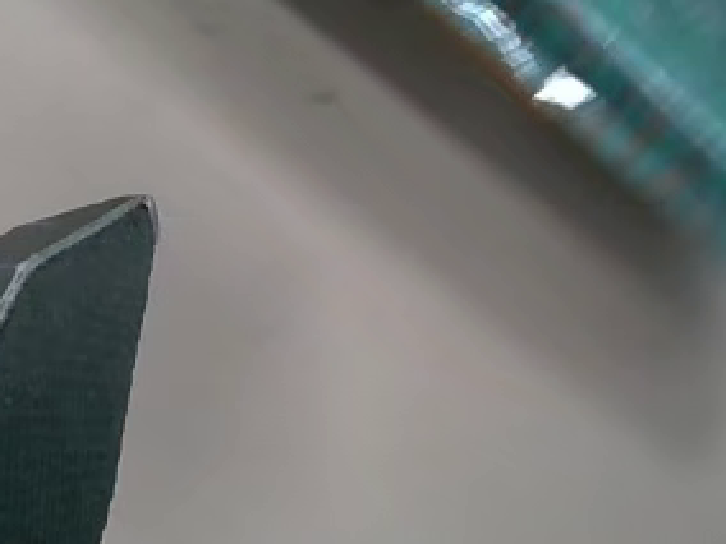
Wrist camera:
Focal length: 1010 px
Operator: distance camera point 415,305
Robot: I'd estimate 6.0 inches.
Operator: Distance from camera to point 154,85: does it exceed 7 inches?
Robot: No
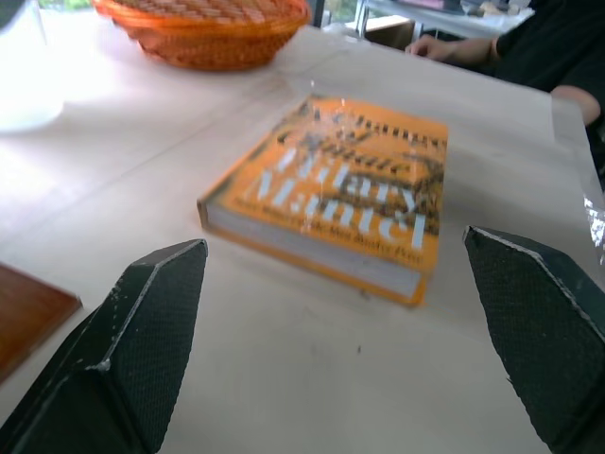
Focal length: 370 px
Operator: distance camera point 326,146
Robot: I'd estimate 11.8 inches.
Operator: Distance from camera to point 188,266: does it exceed 7.2 inches?
Robot: No
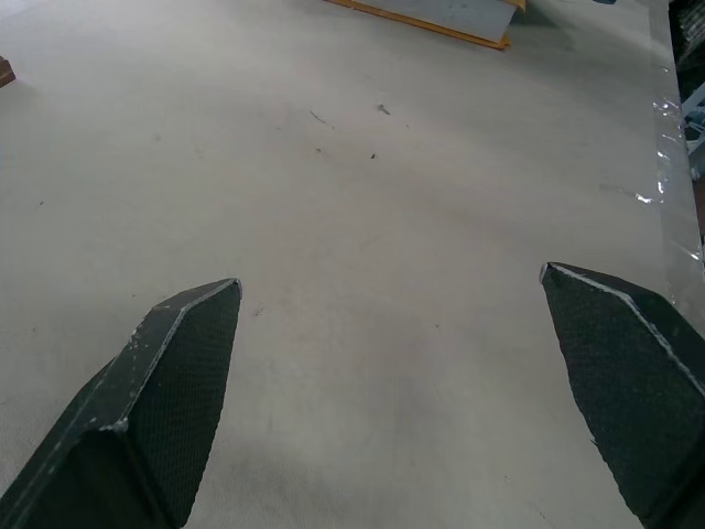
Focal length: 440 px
Operator: distance camera point 228,297
Robot: I'd estimate 3.6 inches.
Operator: Distance from camera to point 142,87: does it exceed 3 inches?
Robot: Yes
